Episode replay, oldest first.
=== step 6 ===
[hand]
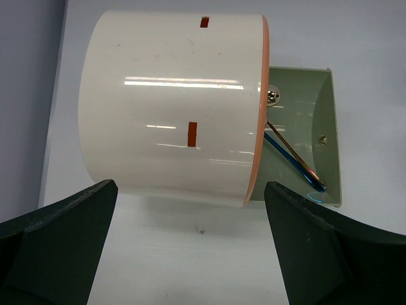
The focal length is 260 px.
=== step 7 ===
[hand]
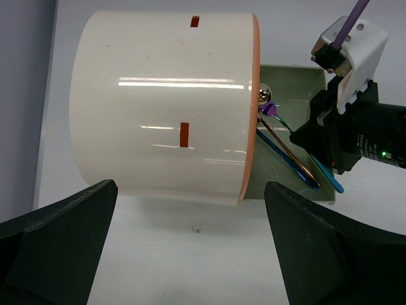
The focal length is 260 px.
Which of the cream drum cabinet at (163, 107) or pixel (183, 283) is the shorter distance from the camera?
cream drum cabinet at (163, 107)

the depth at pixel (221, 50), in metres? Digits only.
0.231

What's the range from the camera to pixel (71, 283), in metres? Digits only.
0.096

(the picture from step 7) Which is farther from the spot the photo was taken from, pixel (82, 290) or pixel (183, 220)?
pixel (183, 220)

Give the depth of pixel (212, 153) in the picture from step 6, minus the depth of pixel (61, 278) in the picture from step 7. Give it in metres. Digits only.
0.137

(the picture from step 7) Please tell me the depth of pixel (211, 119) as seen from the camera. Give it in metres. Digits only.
0.221

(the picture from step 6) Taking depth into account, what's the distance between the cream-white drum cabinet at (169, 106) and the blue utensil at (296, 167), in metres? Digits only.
0.291

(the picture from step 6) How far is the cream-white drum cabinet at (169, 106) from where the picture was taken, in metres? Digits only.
0.223

